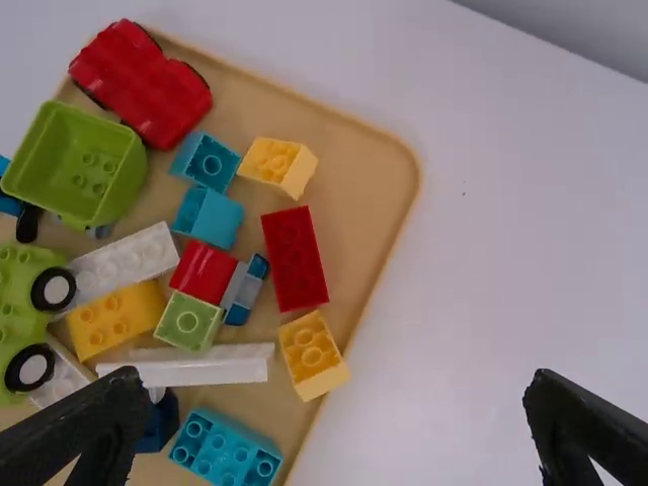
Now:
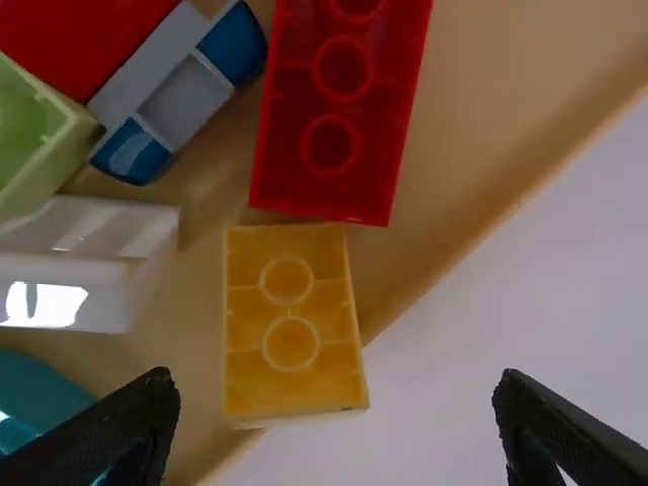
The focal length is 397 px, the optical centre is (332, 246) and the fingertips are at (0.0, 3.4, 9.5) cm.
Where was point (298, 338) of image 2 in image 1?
[315, 354]
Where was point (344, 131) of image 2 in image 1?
[304, 275]
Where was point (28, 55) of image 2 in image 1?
[201, 295]
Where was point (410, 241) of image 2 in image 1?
[351, 306]
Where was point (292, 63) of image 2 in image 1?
[278, 263]
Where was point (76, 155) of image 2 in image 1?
[219, 322]
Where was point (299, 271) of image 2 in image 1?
[308, 333]
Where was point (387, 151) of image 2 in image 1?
[320, 275]
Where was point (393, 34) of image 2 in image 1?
[306, 240]
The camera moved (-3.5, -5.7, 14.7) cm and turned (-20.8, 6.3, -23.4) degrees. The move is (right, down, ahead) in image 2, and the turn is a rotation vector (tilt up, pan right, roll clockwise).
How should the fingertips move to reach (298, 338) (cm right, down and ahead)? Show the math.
In image 1: (315, 354)
Lens distortion: small
With the camera's turn undone = (315, 354) rotated by (20.8, -6.3, 23.4) degrees = (260, 187)
Disparity in y = 187 - 338 = -151 px
Pixels from centre = 187 - 246 = -59 px
Depth = (focal length · move down - pixels from centre · move ahead) / disparity = (397 · (-5.7) - (-59) · 14.7) / (-151) = (-2262.9 - (-867.3)) / (-151) = -1395.6 / (-151) = 9.2 cm
Right of the camera = (x - centre x) · depth / focal length = (298 - 332) · 9.2 / 397 = -0.8 cm
Down from the camera = (y - centre y) · depth / focal length = (338 - 246) · 9.2 / 397 = 2.1 cm
Offset = (right, down, depth) - fingertips = (-0.8, 2.1, 9.2) - (0.0, 3.4, 9.5) = (-0.8, -1.3, -0.3) cm
Between the fingers? maybe
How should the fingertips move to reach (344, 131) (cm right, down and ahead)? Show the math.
In image 1: (304, 275)
Lens distortion: small
With the camera's turn undone = (304, 275) rotated by (20.8, -6.3, 23.4) degrees = (279, 107)
Disparity in x = 279 - 344 = -65 px
Pixels from centre = 279 - 332 = -53 px
Depth = (focal length · move right - pixels from centre · move ahead) / disparity = (397 · (-3.5) - (-53) · 14.7) / (-65) = (-1389.5 - (-779.1)) / (-65) = -610.4 / (-65) = 9.4 cm
Right of the camera = (x - centre x) · depth / focal length = (344 - 332) · 9.4 / 397 = 0.3 cm
Down from the camera = (y - centre y) · depth / focal length = (131 - 246) · 9.4 / 397 = -2.7 cm
Offset = (right, down, depth) - fingertips = (0.3, -2.7, 9.4) - (0.0, 3.4, 9.5) = (0.3, -6.1, -0.1) cm
Between the fingers? no
